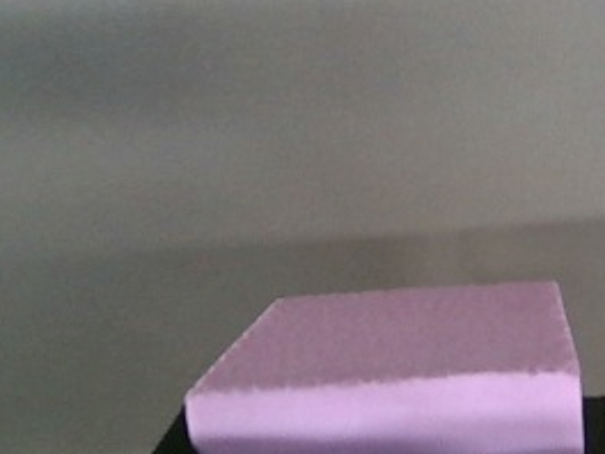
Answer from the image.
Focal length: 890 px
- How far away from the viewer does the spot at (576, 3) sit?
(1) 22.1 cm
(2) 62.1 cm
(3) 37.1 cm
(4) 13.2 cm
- 1
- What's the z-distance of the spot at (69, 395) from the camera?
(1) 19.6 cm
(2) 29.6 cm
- 2
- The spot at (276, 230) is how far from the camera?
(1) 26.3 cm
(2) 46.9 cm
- 1
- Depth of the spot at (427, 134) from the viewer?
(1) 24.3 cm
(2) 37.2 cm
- 1
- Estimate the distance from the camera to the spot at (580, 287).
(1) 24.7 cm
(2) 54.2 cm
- 1
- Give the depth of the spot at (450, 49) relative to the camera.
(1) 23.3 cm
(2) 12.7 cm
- 1
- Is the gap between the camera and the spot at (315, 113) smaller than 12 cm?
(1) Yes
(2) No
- 2
